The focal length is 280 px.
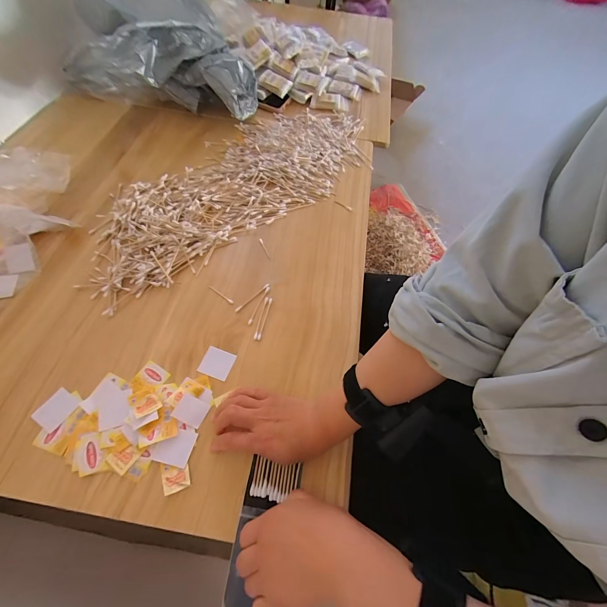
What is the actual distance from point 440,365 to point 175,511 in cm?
32.0

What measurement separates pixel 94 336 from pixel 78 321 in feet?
0.132

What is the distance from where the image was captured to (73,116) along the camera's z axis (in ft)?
2.393

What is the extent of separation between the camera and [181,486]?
324 millimetres

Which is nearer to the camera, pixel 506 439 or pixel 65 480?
pixel 506 439

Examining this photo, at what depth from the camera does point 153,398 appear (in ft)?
1.197

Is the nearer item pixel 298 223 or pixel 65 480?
pixel 65 480

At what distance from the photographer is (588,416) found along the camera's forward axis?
17.6 centimetres

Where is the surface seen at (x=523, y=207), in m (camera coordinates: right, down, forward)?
(0.148, -0.065, 0.190)

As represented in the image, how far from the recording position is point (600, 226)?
16.3 centimetres

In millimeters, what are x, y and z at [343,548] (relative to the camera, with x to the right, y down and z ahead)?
(32, 197, 229)

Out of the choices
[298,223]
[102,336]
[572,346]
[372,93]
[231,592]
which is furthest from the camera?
[372,93]

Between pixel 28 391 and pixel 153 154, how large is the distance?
57.8cm

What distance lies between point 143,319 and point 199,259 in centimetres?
13.0

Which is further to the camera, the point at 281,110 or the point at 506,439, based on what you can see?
the point at 281,110

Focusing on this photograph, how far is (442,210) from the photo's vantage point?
53.31 inches

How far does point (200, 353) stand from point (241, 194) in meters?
0.326

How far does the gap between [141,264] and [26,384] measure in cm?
21.8

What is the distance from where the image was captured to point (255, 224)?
0.532 meters

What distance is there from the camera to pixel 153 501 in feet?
1.039

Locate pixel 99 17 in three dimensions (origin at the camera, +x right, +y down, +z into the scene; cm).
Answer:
(-44.5, -62.5, 62.2)

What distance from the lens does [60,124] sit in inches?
28.68

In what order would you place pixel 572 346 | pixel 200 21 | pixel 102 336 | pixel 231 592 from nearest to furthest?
pixel 572 346, pixel 231 592, pixel 102 336, pixel 200 21
